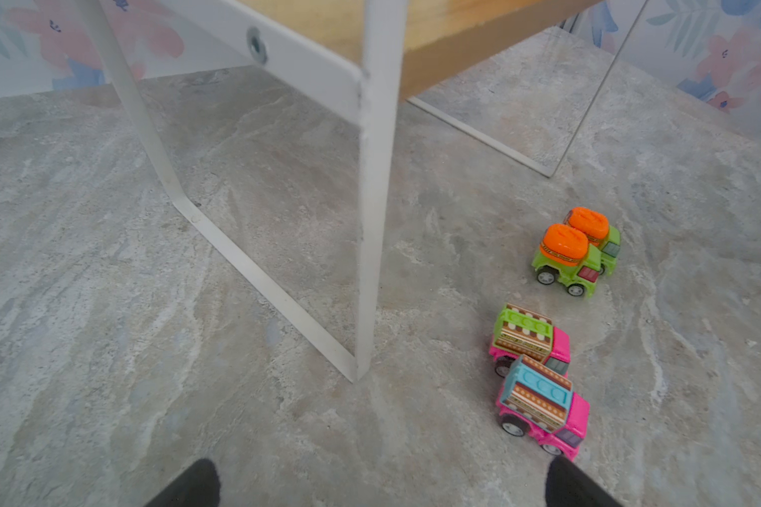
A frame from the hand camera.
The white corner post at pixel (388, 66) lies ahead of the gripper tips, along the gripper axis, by 2.3 cm.
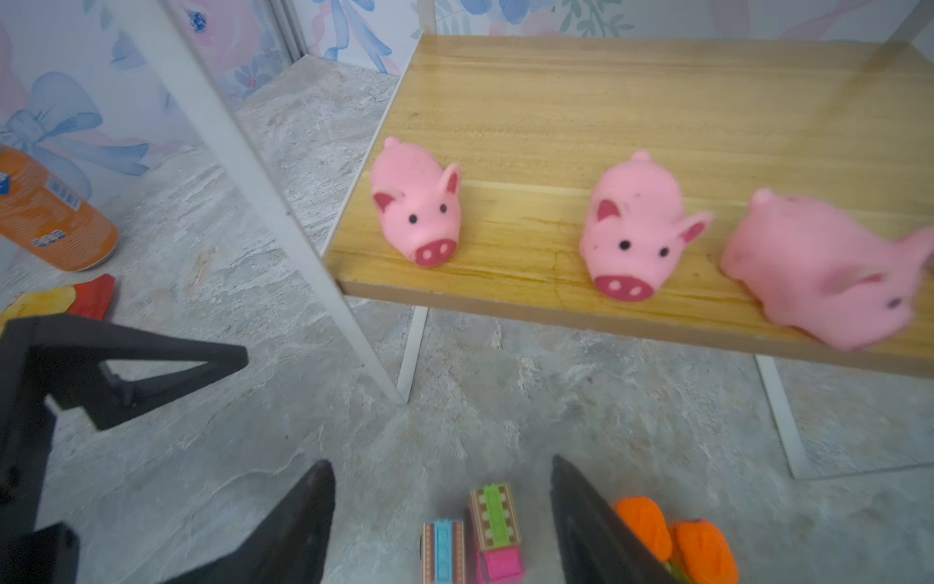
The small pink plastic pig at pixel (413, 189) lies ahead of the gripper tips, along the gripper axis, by 5.4 cm.
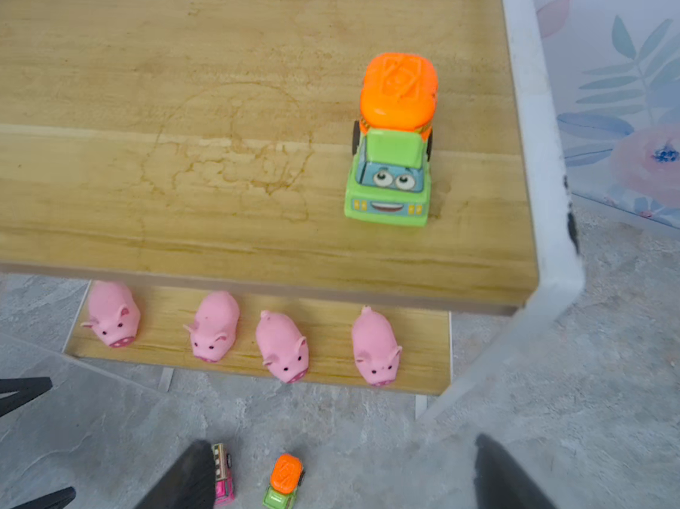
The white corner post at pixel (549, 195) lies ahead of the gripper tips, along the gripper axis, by 5.2 cm.
